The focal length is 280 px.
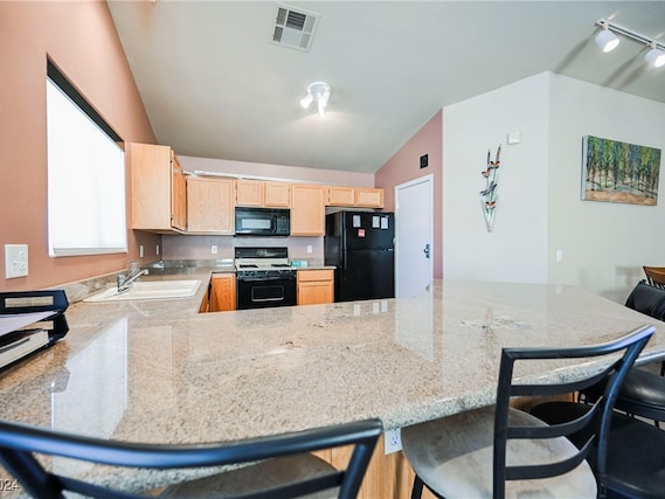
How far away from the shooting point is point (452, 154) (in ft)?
10.4

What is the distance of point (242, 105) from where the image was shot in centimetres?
298

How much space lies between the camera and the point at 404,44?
2.39 meters

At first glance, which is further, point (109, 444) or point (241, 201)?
point (241, 201)

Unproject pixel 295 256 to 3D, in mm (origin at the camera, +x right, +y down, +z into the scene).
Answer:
(-580, 110, 4247)

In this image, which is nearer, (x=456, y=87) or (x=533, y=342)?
(x=533, y=342)

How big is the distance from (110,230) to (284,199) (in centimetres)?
219

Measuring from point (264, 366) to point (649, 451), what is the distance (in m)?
1.13

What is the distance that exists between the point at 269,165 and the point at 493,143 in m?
2.90

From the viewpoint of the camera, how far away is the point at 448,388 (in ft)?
1.86

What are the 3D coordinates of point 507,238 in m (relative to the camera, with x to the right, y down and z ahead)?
(1.76, -0.10, 2.82)

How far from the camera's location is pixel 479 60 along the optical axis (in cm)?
255

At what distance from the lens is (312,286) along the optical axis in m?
3.70

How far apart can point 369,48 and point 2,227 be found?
267 centimetres

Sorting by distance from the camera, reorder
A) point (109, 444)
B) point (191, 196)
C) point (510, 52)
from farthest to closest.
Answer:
1. point (191, 196)
2. point (510, 52)
3. point (109, 444)

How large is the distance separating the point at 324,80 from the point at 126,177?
1970 mm

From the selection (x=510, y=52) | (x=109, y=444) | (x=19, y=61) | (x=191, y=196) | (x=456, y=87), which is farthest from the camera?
(x=191, y=196)

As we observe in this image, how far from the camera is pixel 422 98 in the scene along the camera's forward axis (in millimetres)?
3064

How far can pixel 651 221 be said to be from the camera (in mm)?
3199

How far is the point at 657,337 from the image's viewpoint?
0.91m

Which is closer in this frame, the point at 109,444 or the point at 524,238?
the point at 109,444

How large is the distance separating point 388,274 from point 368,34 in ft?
9.14

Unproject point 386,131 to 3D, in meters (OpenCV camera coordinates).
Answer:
(0.70, -1.54, 3.64)
